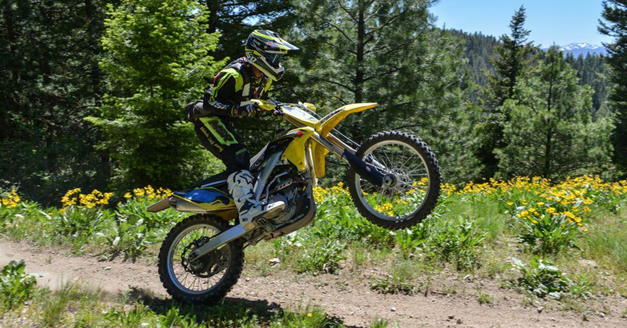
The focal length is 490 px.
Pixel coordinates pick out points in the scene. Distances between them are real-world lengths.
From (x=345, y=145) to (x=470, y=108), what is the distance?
17.4m

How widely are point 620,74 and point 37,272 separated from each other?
3693 centimetres

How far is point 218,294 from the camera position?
5578mm

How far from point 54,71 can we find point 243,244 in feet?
75.2

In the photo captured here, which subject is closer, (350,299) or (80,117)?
(350,299)

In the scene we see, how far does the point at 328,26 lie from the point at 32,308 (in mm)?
13930

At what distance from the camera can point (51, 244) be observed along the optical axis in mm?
7999

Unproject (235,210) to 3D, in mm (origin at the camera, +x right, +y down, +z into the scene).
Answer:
(-936, 553, 5855)

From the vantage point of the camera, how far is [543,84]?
25.9 m

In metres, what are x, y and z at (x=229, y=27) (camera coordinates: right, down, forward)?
(-3.70, -6.03, 21.57)

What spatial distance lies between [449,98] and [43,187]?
16.6 metres

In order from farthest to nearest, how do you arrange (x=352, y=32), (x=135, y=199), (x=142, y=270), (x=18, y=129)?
1. (x=18, y=129)
2. (x=352, y=32)
3. (x=135, y=199)
4. (x=142, y=270)

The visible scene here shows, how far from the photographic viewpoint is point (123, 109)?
15683 mm

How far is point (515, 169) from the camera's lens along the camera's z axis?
2824cm

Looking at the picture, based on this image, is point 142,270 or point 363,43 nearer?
point 142,270

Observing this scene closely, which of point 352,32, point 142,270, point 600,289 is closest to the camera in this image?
point 600,289

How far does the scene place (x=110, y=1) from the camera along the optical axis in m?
23.1

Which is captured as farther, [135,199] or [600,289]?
[135,199]

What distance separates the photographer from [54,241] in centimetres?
809

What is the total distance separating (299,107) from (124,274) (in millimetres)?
3636

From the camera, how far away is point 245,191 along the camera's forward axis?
5.42 m

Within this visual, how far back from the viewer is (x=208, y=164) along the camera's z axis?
16424 millimetres

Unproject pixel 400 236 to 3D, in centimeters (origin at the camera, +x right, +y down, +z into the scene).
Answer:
(126, 105, 701)
